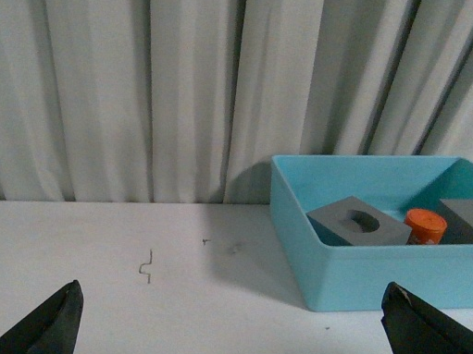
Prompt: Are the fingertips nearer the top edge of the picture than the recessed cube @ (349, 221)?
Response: no

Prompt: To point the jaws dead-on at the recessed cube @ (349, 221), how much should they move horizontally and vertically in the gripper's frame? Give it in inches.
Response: right: 7.7 in and down: 7.2 in

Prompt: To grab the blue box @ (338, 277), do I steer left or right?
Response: right

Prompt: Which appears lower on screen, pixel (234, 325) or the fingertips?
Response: pixel (234, 325)

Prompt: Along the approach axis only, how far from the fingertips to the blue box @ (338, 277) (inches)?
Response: 9.0 in

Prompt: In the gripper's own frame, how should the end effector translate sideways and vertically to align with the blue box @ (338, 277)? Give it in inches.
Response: right: 5.9 in and down: 7.6 in

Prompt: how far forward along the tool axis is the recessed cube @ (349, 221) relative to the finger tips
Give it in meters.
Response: 0.325 m

